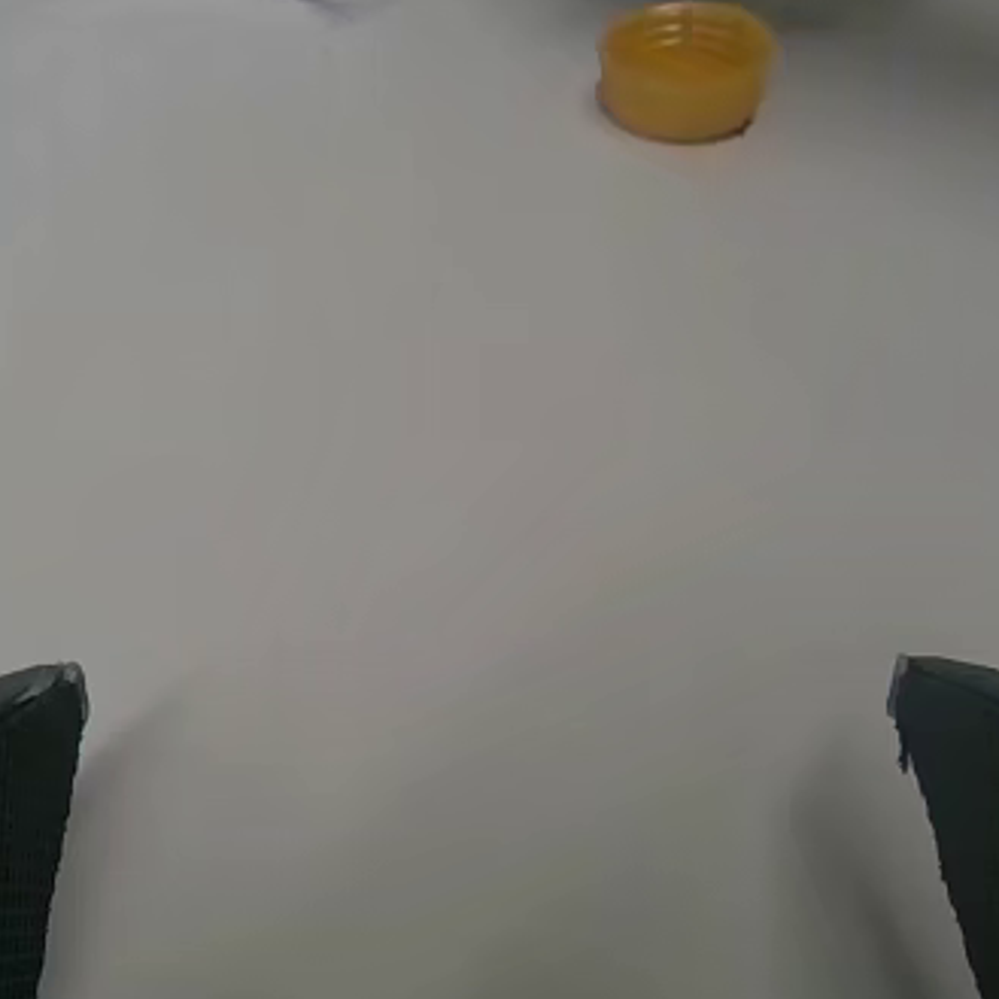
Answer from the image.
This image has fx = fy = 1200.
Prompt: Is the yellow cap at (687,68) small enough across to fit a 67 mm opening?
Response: Yep.

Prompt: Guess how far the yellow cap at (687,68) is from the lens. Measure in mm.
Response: I'd estimate 214 mm.

